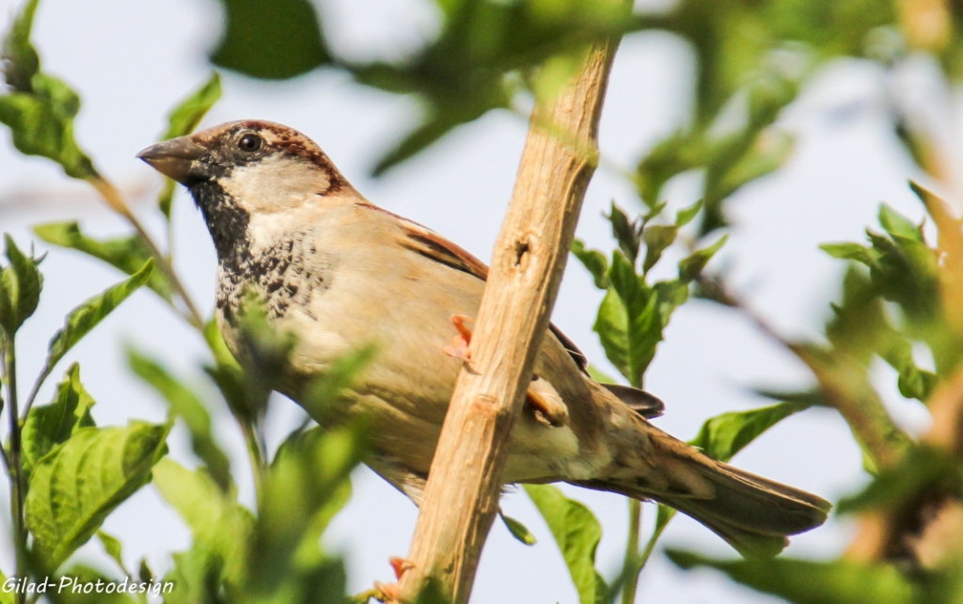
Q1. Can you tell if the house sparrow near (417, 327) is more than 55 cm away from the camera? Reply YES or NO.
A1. NO.

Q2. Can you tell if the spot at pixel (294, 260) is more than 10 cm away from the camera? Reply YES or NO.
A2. YES.

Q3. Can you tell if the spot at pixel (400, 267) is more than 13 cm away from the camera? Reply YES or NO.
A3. YES.

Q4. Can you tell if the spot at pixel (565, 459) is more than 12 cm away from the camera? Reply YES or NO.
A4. YES.

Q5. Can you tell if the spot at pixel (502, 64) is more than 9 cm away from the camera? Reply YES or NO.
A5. YES.

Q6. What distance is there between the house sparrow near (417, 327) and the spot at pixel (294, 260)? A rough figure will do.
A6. 0.03 m.

